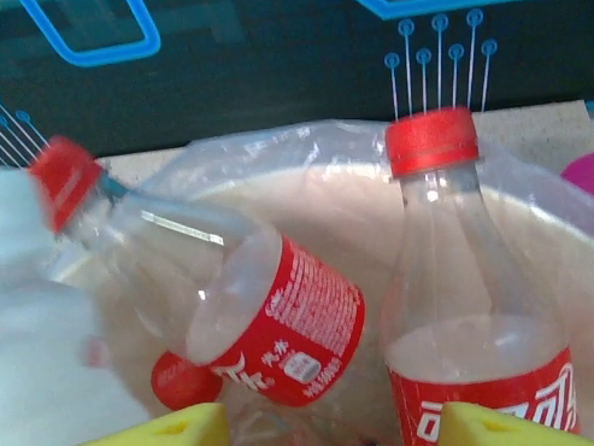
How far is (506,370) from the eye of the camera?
13.3cm

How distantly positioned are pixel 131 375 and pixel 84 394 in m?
0.02

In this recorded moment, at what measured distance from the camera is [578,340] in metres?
0.16

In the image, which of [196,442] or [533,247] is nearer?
[196,442]

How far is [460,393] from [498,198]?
6.6 centimetres

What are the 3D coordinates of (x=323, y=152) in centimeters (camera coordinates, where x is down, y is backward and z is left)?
(-2.7, -18.4, -1.0)

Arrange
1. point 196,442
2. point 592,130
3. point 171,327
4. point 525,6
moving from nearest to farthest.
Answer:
point 196,442
point 171,327
point 525,6
point 592,130

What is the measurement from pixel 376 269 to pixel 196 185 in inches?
3.53

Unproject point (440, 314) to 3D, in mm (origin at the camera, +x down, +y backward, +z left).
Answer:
(29, -146, -45)

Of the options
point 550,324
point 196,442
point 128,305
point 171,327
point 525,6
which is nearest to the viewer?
point 196,442

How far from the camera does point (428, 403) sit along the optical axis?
141mm

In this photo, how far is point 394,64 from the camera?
562 millimetres

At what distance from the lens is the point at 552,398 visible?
133 millimetres

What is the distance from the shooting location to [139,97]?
2.064 ft

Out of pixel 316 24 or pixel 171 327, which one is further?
pixel 316 24

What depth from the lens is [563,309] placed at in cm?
15.7

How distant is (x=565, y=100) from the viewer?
57.6 centimetres

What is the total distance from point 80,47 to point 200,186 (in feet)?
1.60

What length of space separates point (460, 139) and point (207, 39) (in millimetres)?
477

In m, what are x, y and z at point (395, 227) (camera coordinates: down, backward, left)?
(0.002, -0.194, -0.041)

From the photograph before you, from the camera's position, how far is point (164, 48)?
571 mm

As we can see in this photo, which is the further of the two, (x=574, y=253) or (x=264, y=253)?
(x=264, y=253)

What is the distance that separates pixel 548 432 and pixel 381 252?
0.14 m
